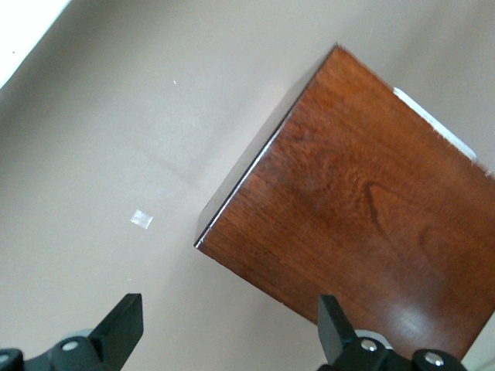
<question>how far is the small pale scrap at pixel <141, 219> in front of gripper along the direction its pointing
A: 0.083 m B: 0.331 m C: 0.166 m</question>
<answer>B: 0.331 m</answer>
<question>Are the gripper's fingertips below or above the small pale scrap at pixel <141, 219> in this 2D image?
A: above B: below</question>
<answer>B: below</answer>
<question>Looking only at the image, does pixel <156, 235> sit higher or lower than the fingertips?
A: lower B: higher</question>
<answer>B: higher</answer>
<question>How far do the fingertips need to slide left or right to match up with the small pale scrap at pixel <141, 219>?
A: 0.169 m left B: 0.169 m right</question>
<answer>A: 0.169 m left</answer>
